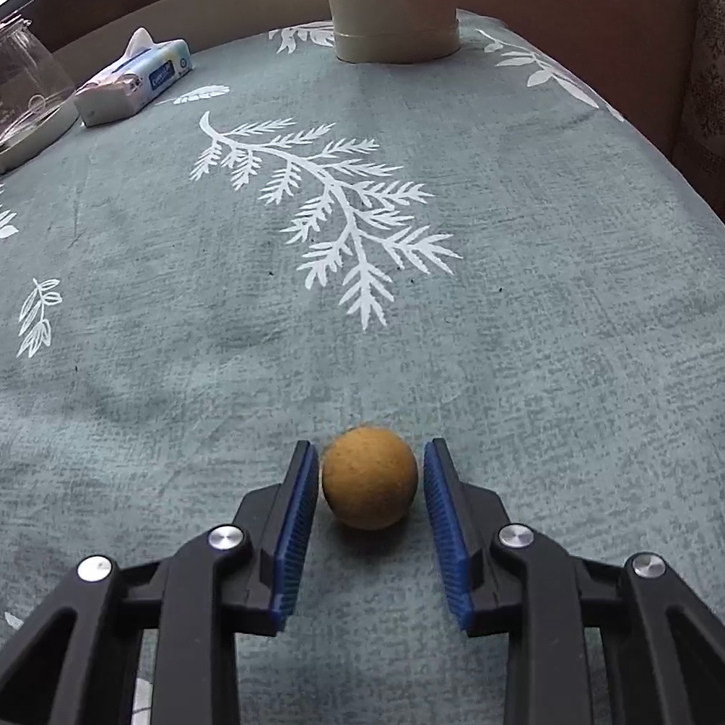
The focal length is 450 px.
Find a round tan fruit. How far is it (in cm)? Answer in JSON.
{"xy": [370, 486], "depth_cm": 10.2}
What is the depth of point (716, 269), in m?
0.143
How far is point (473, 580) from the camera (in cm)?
7.0
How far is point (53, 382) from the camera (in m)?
0.170
